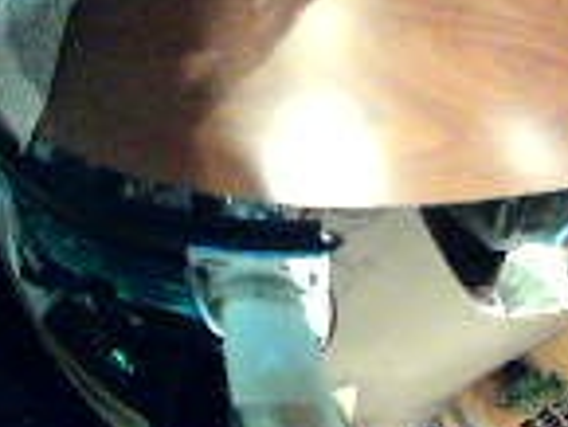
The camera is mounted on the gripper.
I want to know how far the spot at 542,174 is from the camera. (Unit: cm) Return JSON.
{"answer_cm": 18.3}
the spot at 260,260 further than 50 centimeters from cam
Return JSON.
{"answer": false}
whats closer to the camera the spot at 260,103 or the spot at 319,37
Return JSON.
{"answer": "spot at 319,37"}
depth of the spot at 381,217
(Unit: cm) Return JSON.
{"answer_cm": 133.2}
